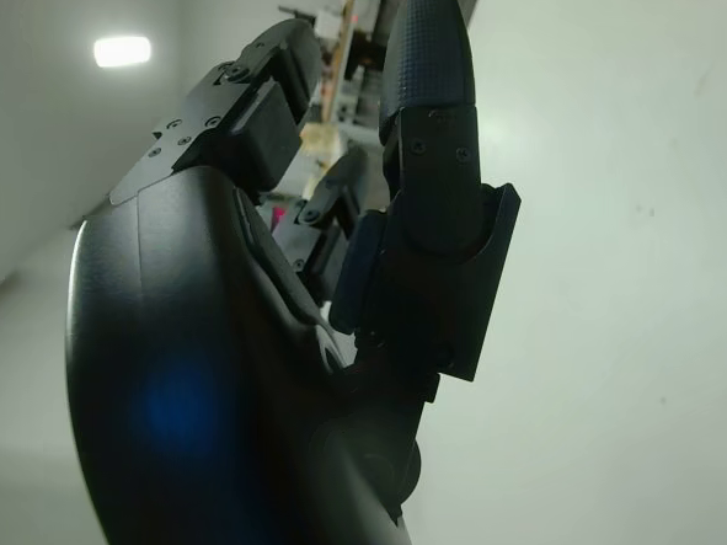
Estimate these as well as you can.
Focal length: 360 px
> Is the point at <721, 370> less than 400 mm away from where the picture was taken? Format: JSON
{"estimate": true}
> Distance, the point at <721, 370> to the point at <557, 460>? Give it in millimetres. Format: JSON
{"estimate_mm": 133}
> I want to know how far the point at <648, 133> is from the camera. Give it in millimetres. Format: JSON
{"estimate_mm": 226}
